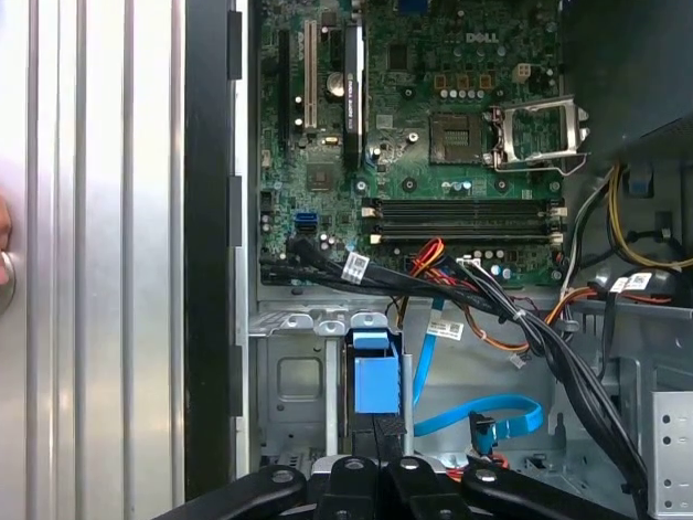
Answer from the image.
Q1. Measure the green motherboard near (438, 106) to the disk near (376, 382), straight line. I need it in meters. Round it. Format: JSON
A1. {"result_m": 0.24}

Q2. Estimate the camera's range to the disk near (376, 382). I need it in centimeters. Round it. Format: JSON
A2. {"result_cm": 21}

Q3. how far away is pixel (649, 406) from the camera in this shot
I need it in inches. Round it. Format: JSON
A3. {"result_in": 8}

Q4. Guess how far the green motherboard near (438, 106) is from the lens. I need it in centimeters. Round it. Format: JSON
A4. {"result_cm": 36}

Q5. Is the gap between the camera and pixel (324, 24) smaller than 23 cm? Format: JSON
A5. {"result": false}

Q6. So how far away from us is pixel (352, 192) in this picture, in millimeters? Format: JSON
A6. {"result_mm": 352}

